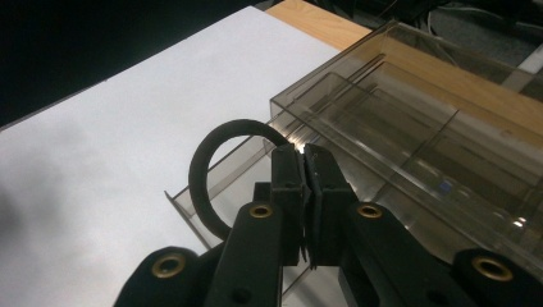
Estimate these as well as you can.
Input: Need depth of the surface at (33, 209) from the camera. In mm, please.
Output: 258 mm
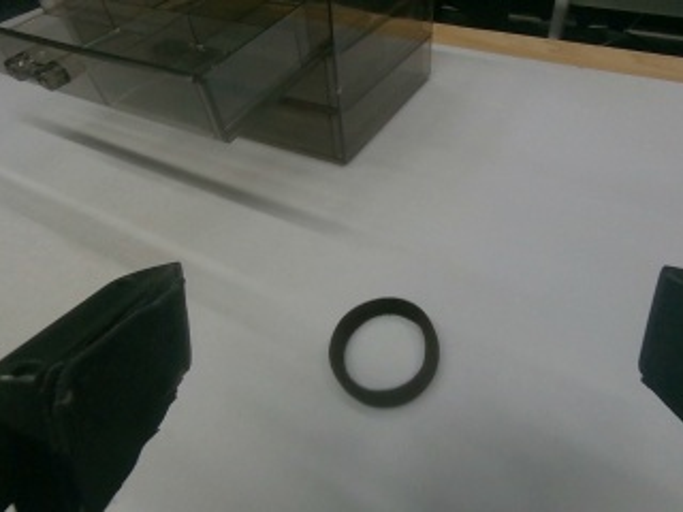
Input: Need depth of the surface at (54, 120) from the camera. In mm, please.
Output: 369 mm
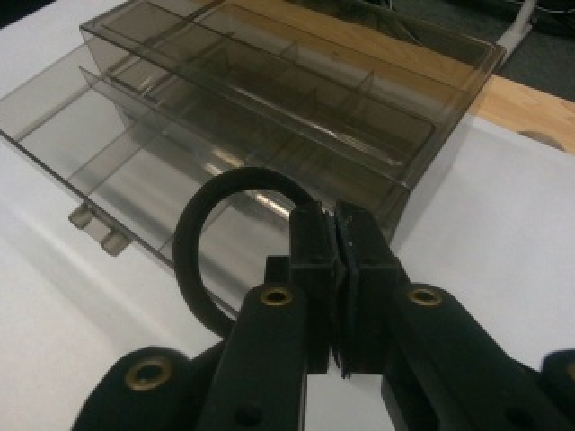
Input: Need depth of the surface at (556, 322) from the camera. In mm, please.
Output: 240 mm
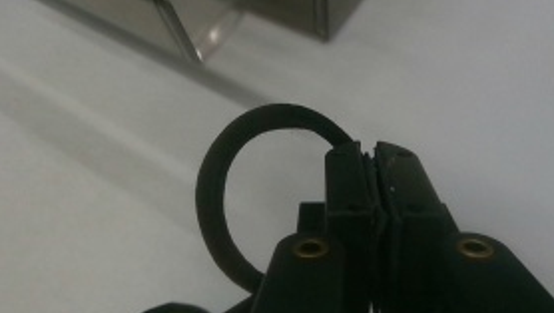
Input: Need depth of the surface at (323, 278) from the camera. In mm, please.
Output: 65 mm
